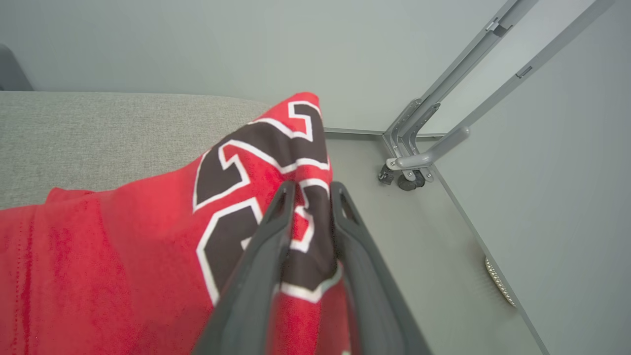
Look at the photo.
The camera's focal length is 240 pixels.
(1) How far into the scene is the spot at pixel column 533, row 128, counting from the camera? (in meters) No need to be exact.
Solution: 0.57 meters.
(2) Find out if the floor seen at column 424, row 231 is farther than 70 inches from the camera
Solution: nope
